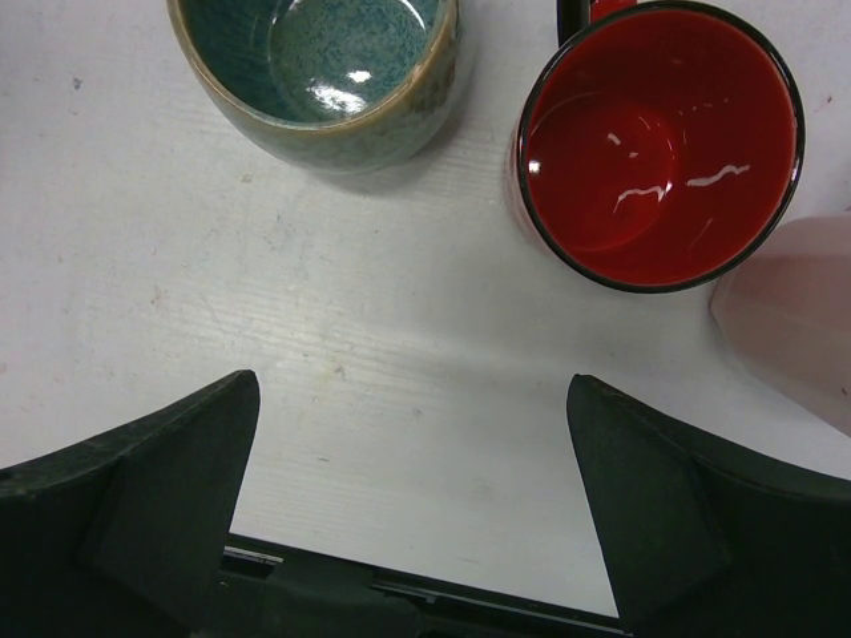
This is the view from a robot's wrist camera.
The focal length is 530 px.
Moving straight along its axis, the tool tip reaches the level of the red mug after 0.126 m.
In this image, the red mug sits on the gripper's right.
